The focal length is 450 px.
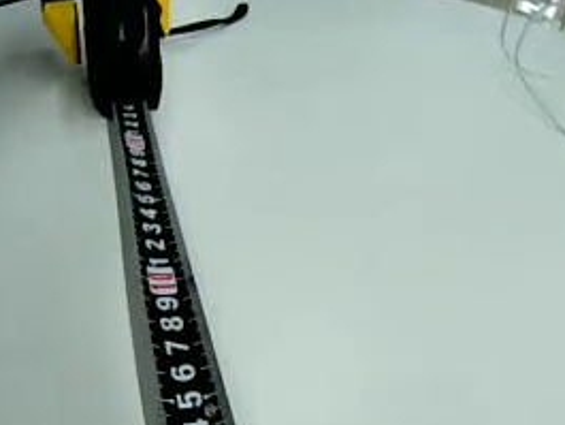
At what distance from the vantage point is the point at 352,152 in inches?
10.13

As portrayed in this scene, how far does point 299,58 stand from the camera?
1.134 ft

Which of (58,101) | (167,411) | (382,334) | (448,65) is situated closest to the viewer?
(167,411)

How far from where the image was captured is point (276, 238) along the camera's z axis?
0.653ft

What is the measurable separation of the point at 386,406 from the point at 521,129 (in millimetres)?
284

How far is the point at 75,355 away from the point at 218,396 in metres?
0.056

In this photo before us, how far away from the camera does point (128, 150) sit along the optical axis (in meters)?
0.220

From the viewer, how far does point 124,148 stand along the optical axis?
8.67 inches

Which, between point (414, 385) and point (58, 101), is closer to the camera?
point (414, 385)

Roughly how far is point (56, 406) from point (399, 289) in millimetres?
144

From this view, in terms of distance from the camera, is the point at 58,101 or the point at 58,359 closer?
the point at 58,359

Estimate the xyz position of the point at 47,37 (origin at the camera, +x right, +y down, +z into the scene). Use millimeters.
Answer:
(-216, -181, 373)

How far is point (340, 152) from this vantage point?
255 millimetres

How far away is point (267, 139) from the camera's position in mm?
253

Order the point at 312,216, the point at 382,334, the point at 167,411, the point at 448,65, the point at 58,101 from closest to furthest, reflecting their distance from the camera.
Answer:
the point at 167,411, the point at 382,334, the point at 312,216, the point at 58,101, the point at 448,65

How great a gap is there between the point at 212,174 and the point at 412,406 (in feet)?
0.470

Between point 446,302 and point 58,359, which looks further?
point 446,302

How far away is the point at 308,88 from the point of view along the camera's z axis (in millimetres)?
309

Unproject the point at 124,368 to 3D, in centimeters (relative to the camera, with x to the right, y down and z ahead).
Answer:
(-5.5, 5.3, 14.3)

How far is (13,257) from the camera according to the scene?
0.170 meters

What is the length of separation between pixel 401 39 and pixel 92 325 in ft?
1.321

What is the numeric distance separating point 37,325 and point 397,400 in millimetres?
138

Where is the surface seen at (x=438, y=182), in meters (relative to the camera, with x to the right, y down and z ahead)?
(0.090, -0.020, 0.252)
